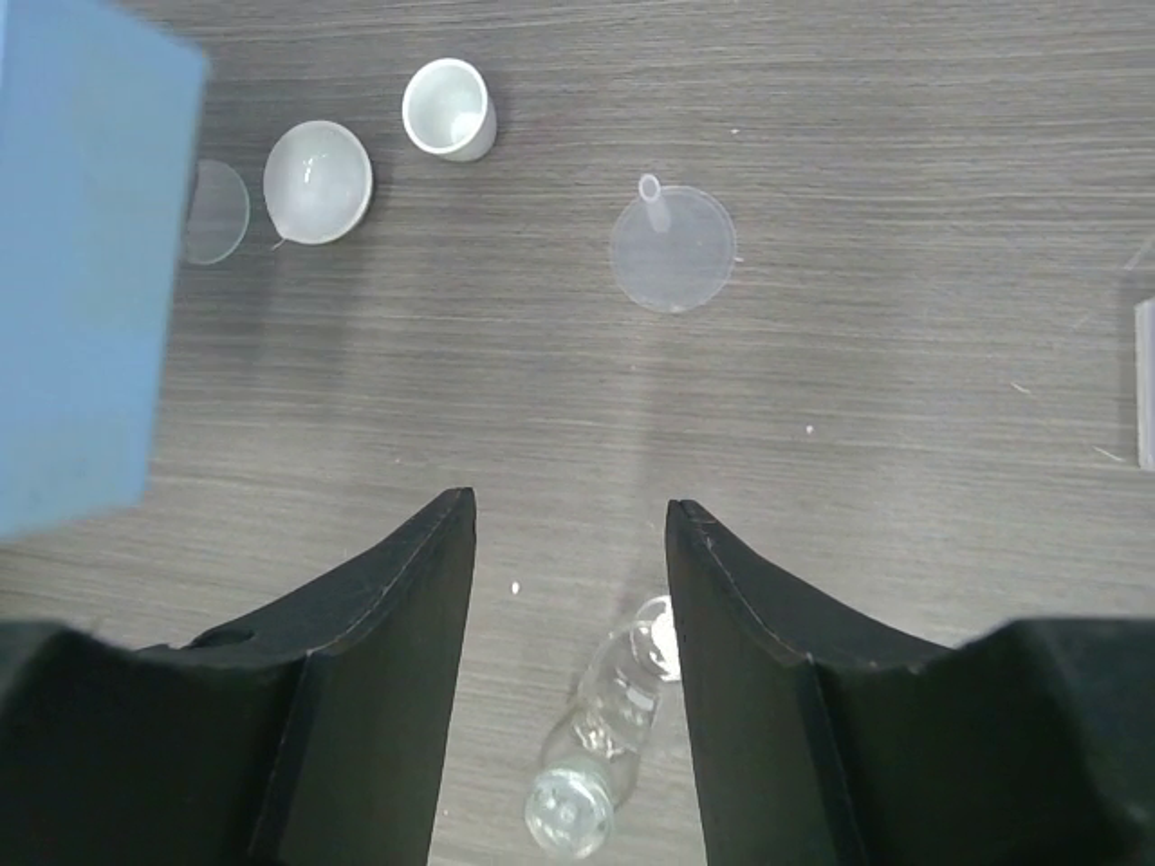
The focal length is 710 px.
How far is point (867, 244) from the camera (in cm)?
33.8
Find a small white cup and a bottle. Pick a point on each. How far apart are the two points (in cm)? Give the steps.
Small white cup: pixel (446, 107), depth ≈ 35.8 cm
Bottle: pixel (591, 753), depth ≈ 30.6 cm
Gap across the image ≈ 31.4 cm
Depth gap = 35.8 - 30.6 = 5.2 cm
Total distance = sqrt(gap across the image^2 + depth gap^2) = sqrt(31.4^2 + 5.2^2) = 31.8 cm
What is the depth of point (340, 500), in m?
0.403
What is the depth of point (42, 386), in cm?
22.2
